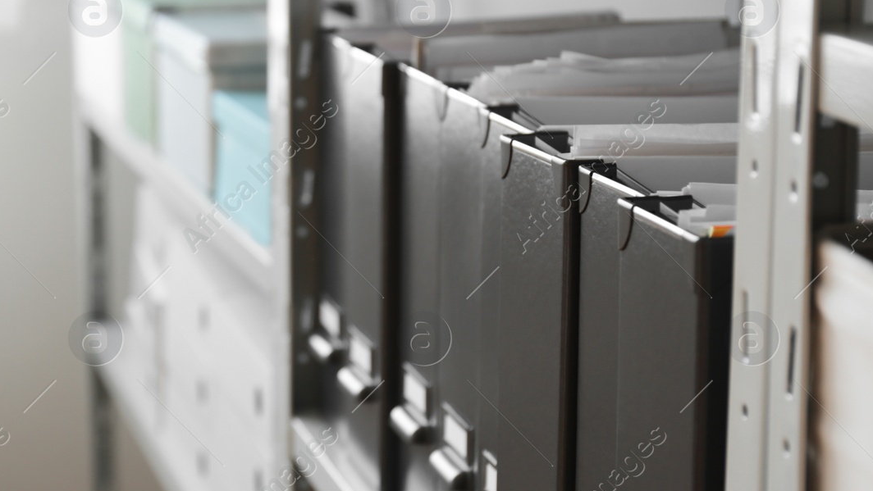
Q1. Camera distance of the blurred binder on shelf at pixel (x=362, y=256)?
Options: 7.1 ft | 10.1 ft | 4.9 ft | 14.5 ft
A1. 4.9 ft

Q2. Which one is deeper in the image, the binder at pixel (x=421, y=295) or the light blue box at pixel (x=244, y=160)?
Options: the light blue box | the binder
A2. the light blue box

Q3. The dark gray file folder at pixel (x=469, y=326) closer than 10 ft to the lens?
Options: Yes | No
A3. Yes

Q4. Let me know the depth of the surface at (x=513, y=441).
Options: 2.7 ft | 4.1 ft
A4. 4.1 ft

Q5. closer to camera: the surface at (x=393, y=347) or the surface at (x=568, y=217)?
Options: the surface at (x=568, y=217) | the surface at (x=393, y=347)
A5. the surface at (x=568, y=217)

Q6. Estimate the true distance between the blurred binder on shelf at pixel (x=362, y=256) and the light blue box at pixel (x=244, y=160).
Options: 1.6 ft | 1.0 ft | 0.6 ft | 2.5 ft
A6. 1.0 ft

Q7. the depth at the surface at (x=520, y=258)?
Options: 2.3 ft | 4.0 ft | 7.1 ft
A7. 4.0 ft

